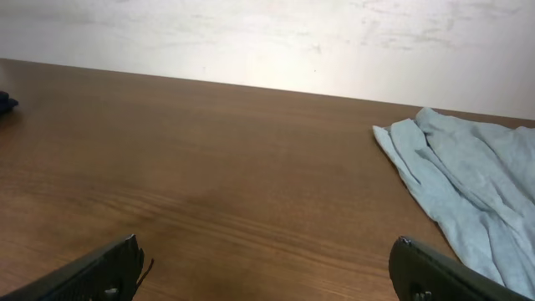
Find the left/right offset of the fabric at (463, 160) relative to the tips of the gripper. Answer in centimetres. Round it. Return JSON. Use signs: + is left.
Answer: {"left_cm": -28}
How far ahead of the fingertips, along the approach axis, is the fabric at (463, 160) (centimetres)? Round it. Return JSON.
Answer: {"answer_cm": 27}
